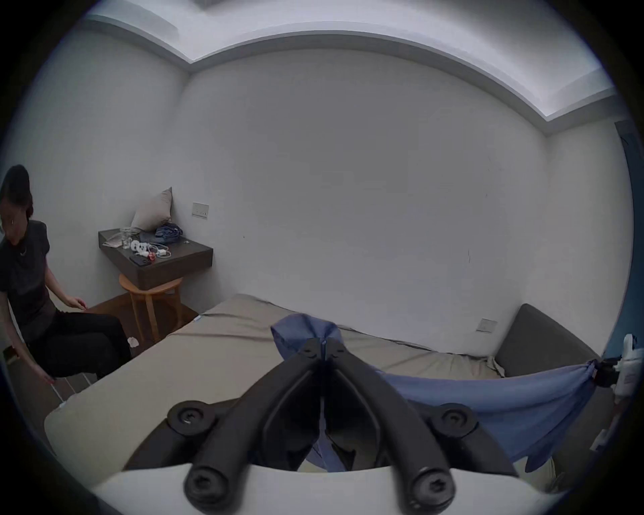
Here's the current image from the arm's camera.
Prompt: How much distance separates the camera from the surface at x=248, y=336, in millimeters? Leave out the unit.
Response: 839

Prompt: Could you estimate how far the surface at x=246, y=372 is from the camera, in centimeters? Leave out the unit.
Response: 62.9

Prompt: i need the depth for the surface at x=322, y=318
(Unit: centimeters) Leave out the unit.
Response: 114.8

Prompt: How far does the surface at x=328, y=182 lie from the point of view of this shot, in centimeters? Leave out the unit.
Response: 98.1

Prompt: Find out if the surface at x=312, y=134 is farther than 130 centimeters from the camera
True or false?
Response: false

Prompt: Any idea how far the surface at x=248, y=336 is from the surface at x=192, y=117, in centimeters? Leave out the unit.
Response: 173.3

